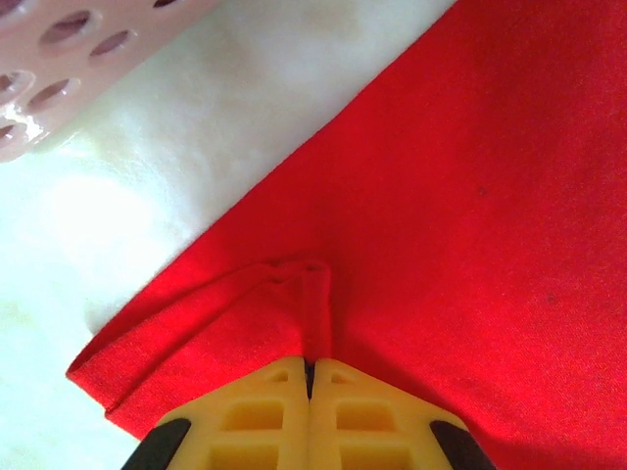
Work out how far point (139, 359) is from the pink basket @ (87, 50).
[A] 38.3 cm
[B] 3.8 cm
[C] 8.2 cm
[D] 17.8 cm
[C]
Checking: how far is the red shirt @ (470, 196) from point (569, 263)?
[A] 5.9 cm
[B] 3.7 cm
[B]
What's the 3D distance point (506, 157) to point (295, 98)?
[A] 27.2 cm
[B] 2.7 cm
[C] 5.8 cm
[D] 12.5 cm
[C]
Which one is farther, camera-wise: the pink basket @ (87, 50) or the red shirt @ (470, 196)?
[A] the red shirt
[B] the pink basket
[A]
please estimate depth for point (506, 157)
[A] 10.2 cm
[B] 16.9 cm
[A]
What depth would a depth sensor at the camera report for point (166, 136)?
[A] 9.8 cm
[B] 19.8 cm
[A]
